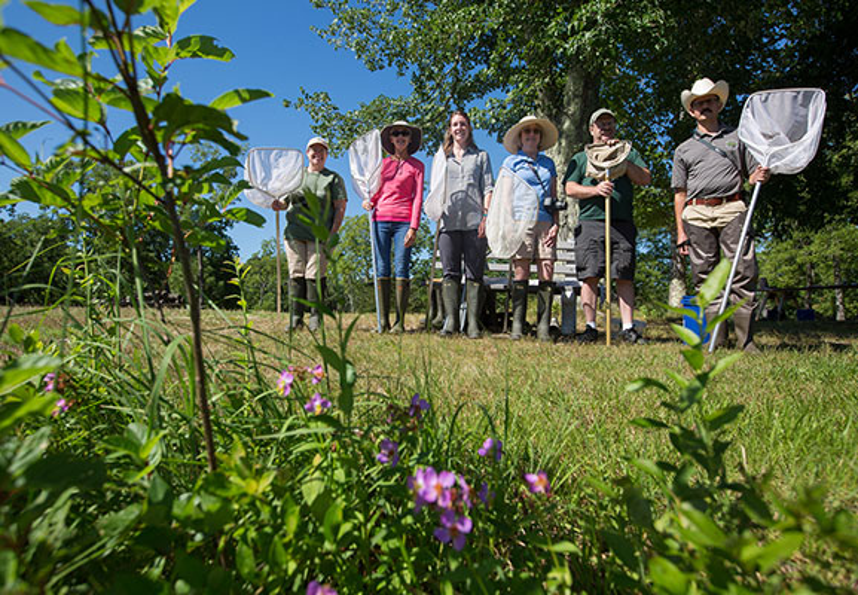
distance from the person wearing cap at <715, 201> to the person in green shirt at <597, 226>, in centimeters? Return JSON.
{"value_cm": 82.0}
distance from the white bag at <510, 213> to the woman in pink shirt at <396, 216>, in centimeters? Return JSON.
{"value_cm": 99.2}
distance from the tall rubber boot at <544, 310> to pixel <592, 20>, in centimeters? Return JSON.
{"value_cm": 416.9}
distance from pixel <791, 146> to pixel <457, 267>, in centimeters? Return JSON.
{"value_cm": 243.9}
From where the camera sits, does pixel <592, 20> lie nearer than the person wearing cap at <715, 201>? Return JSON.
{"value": false}
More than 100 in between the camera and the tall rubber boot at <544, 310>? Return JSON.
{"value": true}
